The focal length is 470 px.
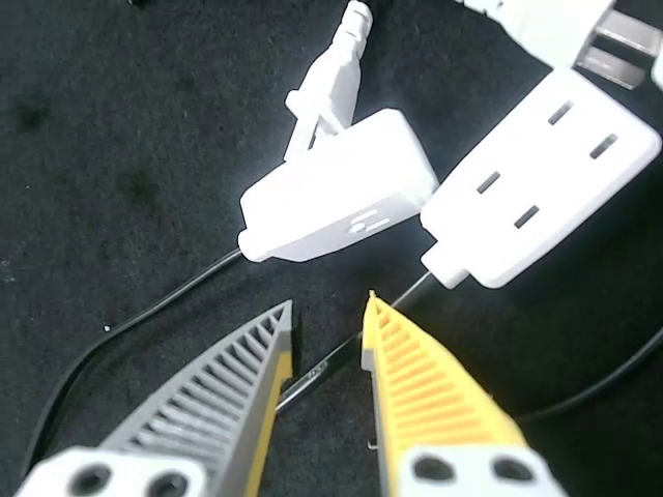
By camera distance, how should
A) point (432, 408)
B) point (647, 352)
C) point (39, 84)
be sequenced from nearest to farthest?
point (432, 408)
point (647, 352)
point (39, 84)

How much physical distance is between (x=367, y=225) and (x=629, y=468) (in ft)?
0.289

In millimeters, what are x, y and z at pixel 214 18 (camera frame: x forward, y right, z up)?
(167, -37, 79)

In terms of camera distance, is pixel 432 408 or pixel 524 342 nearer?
pixel 432 408

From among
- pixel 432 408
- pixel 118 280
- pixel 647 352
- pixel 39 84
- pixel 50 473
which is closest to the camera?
pixel 50 473

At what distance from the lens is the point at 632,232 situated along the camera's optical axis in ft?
0.394

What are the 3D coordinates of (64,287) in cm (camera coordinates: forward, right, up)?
(17.7, -9.5, -1.7)

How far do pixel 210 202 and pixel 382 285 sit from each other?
0.214 feet

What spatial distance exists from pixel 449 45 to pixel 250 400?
0.371 ft

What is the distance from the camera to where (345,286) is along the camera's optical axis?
14.3cm

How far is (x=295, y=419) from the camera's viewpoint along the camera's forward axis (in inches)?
5.65

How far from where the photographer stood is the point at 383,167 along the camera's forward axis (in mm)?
115

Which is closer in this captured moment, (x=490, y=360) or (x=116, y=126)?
(x=490, y=360)

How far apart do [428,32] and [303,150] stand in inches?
2.08

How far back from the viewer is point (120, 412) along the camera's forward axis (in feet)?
0.539

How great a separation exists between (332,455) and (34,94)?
0.179 m

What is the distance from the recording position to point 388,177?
115 millimetres

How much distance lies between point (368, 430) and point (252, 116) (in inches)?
4.15

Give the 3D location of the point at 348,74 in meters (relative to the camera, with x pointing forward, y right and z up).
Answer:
(0.138, 0.008, 0.049)

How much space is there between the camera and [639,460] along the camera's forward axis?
0.376 ft

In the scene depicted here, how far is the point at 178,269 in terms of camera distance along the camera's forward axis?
6.38 inches

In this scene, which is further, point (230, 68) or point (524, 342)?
point (230, 68)

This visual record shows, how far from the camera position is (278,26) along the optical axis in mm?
158
